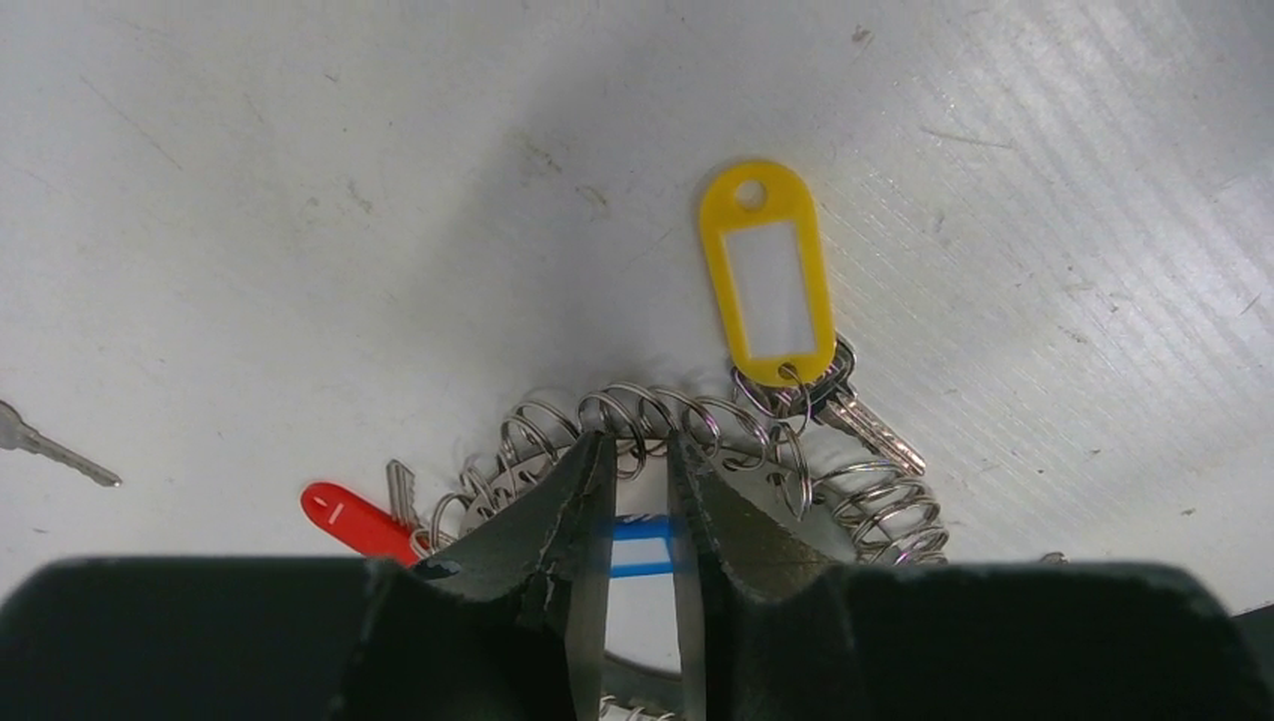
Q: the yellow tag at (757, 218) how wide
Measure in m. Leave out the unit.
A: 0.022
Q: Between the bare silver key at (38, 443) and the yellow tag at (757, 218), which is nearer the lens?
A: yellow tag
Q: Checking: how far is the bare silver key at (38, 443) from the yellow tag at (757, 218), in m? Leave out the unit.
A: 0.246
